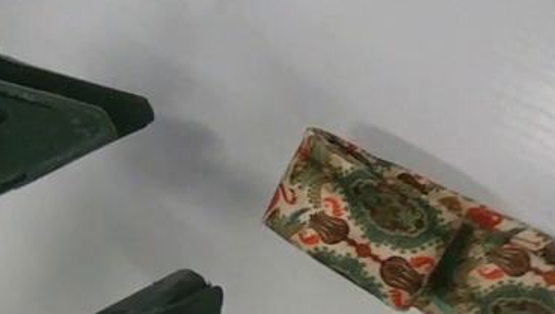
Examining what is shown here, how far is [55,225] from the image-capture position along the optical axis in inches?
17.72

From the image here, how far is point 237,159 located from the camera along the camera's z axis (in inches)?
13.75

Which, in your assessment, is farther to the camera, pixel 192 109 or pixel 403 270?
pixel 192 109

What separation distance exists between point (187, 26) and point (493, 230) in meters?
0.226

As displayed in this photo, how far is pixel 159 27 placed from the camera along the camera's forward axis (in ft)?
1.353

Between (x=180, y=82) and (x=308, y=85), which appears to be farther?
(x=180, y=82)

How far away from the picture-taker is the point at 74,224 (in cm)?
43.5

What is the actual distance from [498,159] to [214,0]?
0.199m

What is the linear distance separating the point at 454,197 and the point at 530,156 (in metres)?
0.035

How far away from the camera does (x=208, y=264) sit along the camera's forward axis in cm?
35.0

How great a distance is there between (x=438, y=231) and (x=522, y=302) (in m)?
0.042

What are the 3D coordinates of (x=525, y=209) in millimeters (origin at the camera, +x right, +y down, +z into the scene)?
(96, 20, 240)

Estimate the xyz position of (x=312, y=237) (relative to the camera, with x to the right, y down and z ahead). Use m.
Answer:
(0.015, 0.032, 0.256)

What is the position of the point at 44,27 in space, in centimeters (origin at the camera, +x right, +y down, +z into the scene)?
(-15.9, -8.9, 50.0)

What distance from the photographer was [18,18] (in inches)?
20.70

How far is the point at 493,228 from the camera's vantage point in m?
0.246

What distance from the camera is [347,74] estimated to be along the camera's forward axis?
311 mm

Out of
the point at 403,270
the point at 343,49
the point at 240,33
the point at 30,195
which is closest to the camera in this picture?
the point at 403,270

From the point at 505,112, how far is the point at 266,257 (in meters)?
0.138

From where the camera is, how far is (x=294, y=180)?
26.7cm

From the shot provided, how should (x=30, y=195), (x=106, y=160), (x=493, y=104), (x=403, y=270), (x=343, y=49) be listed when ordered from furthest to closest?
(x=30, y=195), (x=106, y=160), (x=343, y=49), (x=493, y=104), (x=403, y=270)

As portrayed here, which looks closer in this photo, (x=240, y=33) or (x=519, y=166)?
(x=519, y=166)

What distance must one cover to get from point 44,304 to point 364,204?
0.904 ft
